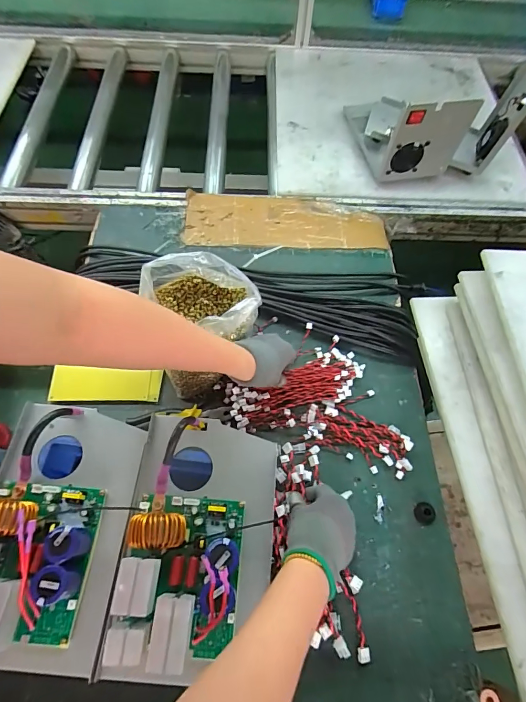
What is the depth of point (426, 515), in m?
0.518
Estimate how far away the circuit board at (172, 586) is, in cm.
38.3
